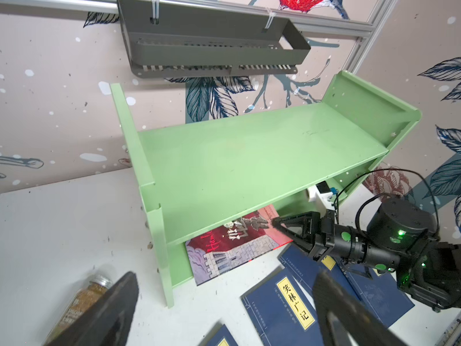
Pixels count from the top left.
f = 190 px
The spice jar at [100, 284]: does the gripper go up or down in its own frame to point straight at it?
down
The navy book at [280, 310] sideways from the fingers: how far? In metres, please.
0.12 right
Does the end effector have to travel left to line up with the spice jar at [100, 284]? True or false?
True
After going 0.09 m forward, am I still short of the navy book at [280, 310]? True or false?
True
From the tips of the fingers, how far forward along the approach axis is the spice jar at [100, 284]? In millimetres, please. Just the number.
182
